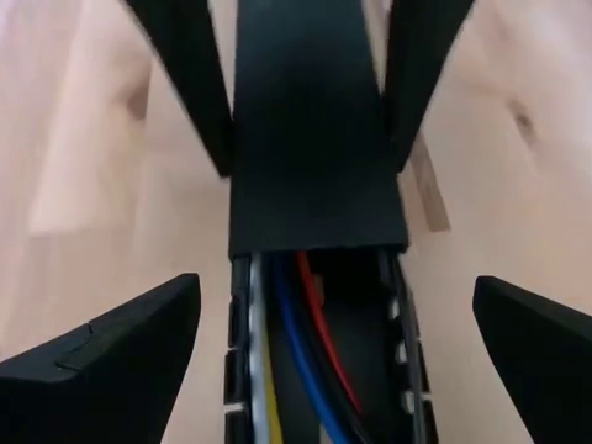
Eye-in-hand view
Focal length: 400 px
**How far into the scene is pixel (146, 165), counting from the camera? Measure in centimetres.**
Roughly 18.2cm

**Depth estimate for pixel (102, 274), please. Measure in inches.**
Roughly 6.3in

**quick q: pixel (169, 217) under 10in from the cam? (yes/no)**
Yes

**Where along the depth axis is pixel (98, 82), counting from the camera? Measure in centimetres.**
Roughly 20.8cm

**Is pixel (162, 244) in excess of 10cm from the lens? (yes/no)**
Yes

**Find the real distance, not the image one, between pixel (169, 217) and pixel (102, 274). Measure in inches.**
Roughly 1.3in

